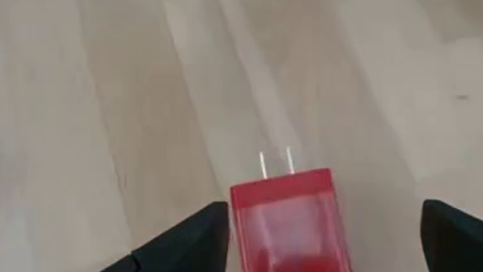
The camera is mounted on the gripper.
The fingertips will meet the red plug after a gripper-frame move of 0.010 m to the left, 0.043 m down and 0.056 m forward.
